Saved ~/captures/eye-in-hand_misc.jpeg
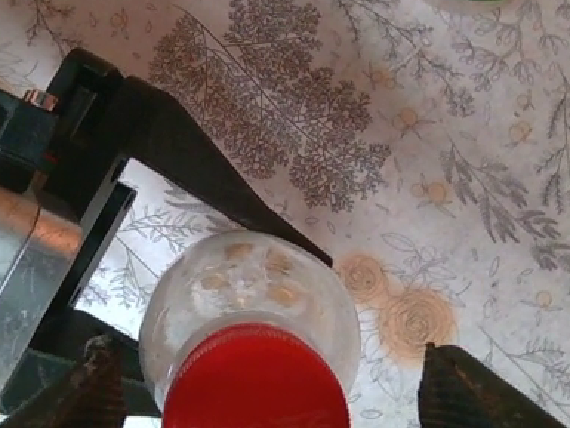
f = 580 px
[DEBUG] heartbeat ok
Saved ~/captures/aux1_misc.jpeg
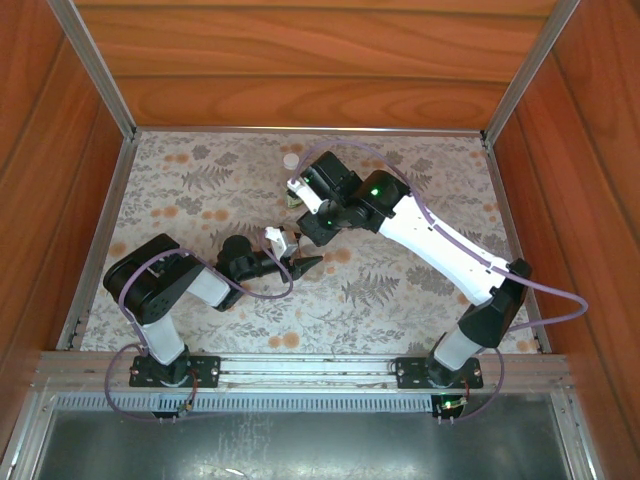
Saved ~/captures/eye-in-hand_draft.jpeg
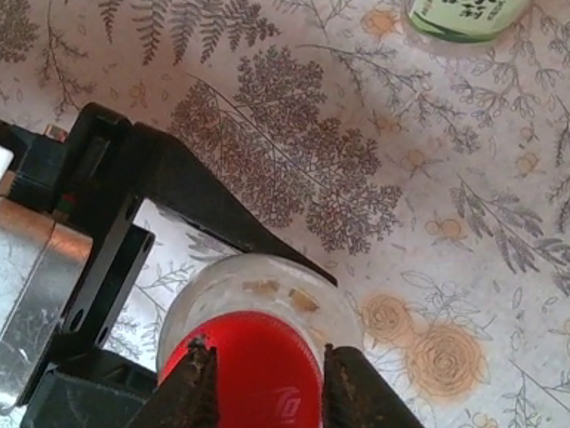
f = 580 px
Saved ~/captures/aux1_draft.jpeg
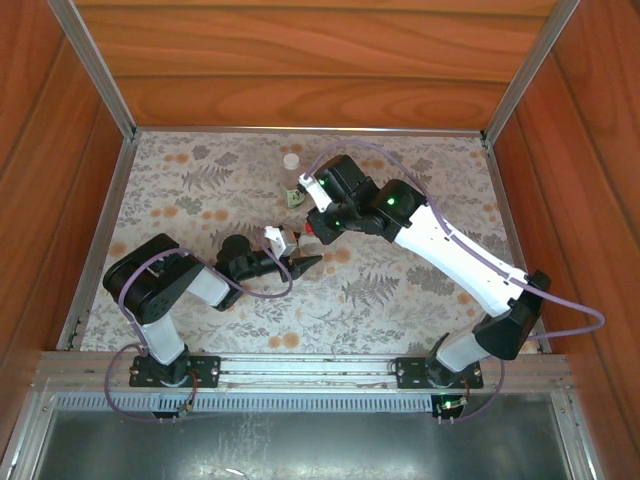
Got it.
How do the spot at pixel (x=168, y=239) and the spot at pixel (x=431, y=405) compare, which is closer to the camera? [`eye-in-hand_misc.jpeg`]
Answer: the spot at pixel (x=431, y=405)
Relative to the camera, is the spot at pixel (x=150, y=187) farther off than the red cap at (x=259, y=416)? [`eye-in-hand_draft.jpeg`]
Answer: yes
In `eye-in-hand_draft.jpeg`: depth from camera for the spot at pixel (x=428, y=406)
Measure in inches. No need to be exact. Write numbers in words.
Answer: thirteen inches
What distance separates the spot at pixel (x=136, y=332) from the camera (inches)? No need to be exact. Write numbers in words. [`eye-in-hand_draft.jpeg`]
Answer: fourteen inches
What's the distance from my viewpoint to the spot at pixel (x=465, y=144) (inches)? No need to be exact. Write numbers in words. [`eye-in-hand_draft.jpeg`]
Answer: fourteen inches
